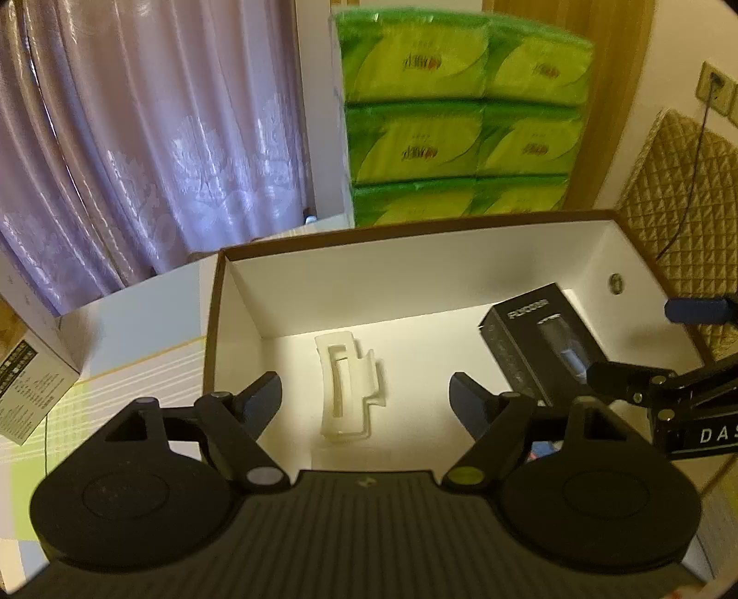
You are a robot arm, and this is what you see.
### If you measured straight from pixel (295, 36) to pixel (303, 324) with a ruler, what would you get?
Between pixel (295, 36) and pixel (303, 324), the distance is 98.0 cm.

### How much more depth does pixel (579, 185) have than pixel (604, 95)?
Behind pixel (604, 95), at a greater camera distance, sits pixel (579, 185), by 19.7 cm.

### How distant is pixel (638, 277) from pixel (565, 97)?
Measured in 3D, the distance from pixel (565, 97) to pixel (638, 277) is 20.0 cm.

### Depth to pixel (565, 97), please.
Pixel (565, 97) is at a depth of 27.5 cm.

### Between pixel (295, 36) and pixel (303, 324), which is nearer the lens?
Of pixel (295, 36) and pixel (303, 324), the one nearer the lens is pixel (303, 324).

### From the camera, how far is pixel (262, 321)?
In camera coordinates, pixel (262, 321) has a depth of 29.3 cm.

### From this vantage point, how far off is pixel (638, 277)?
From where the picture was taken, pixel (638, 277) is about 24.5 cm away.

